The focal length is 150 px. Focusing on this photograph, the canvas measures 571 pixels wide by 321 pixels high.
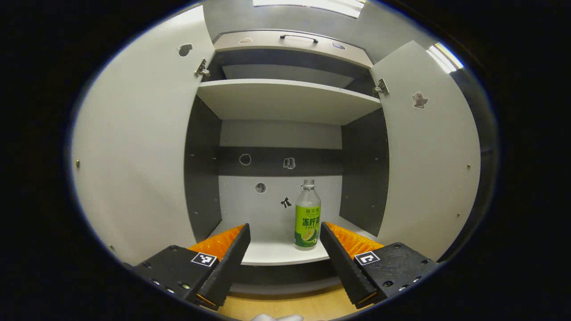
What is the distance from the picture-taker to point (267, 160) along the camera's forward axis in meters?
0.50

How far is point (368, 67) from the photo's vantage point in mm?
293

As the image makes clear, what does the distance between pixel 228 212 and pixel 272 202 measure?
17.1cm

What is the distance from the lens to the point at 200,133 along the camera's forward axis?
0.30 m

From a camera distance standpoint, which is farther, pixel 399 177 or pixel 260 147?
pixel 260 147

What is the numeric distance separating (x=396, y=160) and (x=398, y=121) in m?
0.11

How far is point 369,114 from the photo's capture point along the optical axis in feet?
1.23

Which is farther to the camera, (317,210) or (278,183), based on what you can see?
(278,183)

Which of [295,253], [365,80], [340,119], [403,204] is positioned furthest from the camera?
[340,119]

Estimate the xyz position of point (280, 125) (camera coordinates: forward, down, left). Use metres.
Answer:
(0.512, -0.153, 0.018)

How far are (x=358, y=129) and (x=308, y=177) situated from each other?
0.892 feet

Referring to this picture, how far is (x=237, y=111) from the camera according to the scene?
1.313 feet

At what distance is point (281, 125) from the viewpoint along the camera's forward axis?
51.3 centimetres

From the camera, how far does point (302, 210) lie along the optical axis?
0.978 feet

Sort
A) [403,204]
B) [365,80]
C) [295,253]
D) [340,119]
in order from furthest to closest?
1. [340,119]
2. [365,80]
3. [295,253]
4. [403,204]

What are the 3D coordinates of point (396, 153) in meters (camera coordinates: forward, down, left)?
(0.265, -0.024, -0.266)

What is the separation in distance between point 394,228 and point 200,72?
0.60 m

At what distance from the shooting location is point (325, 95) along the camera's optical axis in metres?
0.30

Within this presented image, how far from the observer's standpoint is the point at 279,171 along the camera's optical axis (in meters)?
0.50

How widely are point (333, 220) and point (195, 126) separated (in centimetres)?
56.8

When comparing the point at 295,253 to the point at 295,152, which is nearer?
the point at 295,253

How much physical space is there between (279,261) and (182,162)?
309 millimetres

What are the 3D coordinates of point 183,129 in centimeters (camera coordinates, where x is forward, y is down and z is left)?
(20.2, -6.5, 18.2)
